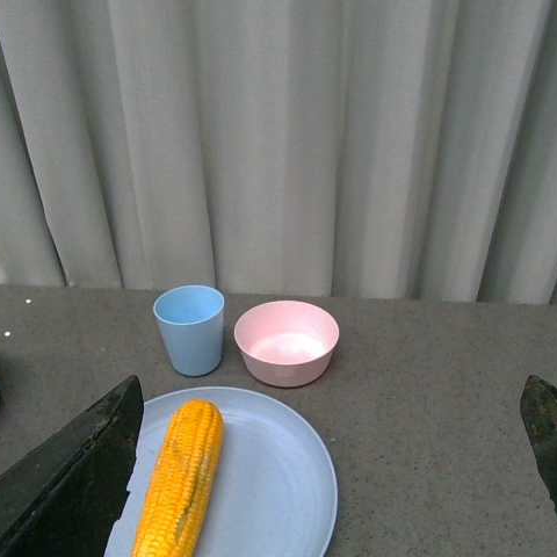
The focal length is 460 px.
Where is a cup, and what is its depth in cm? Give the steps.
Position in the image: (200, 304)
Opposite edges: (188, 286), (188, 375)
Size in the image = 375 − 286 = 89 px
True size ≈ 10.4 cm
Depth = focal length × true size ÷ size in the image = 460 × 10.4 ÷ 89 = 53.8 cm
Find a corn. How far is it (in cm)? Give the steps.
Position in the image: (180, 487)
Opposite edges: (152, 474), (210, 489)
Size in the image = √((210 − 152)² + (489 − 474)²) = 60 px
True size ≈ 4.7 cm
Depth = focal length × true size ÷ size in the image = 460 × 4.7 ÷ 60 = 36.0 cm
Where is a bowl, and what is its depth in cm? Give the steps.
Position in the image: (286, 337)
Opposite edges: (237, 344), (335, 344)
Size in the image = 335 − 237 = 98 px
True size ≈ 11.4 cm
Depth = focal length × true size ÷ size in the image = 460 × 11.4 ÷ 98 = 53.5 cm
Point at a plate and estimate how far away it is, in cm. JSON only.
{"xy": [275, 492], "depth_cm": 39.6}
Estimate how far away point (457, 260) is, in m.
0.656
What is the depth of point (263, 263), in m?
0.668
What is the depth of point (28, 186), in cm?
62.8
